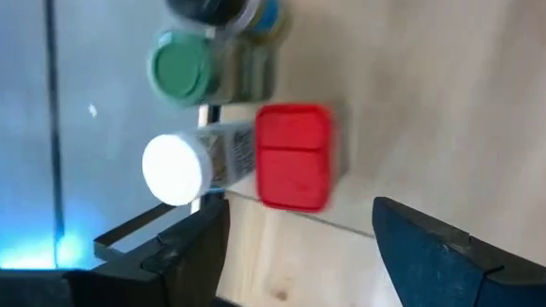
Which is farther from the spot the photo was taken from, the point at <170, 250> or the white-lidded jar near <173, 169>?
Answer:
white-lidded jar near <173, 169>
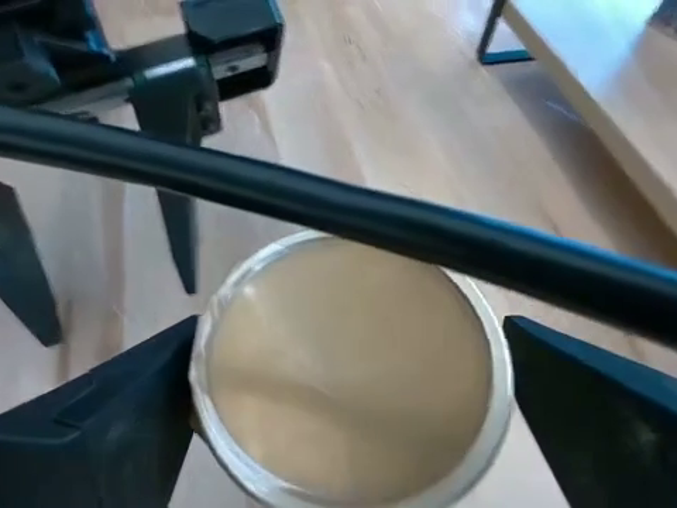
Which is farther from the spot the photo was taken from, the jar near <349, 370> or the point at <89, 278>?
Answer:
point at <89, 278>
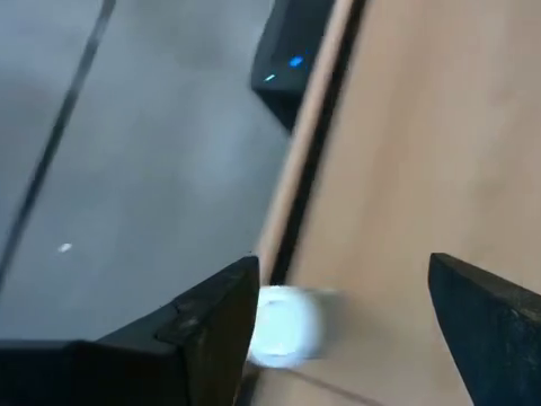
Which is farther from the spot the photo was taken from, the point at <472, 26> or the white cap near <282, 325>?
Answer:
point at <472, 26>
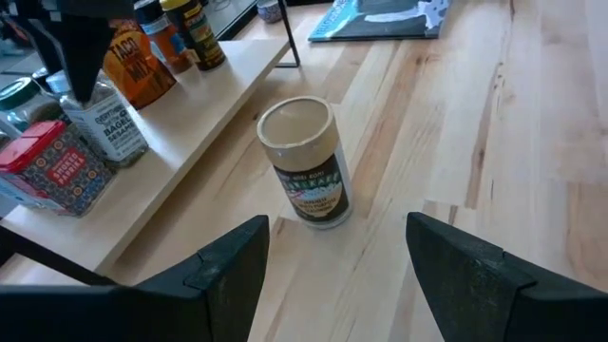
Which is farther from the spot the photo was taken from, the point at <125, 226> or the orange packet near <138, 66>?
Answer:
orange packet near <138, 66>
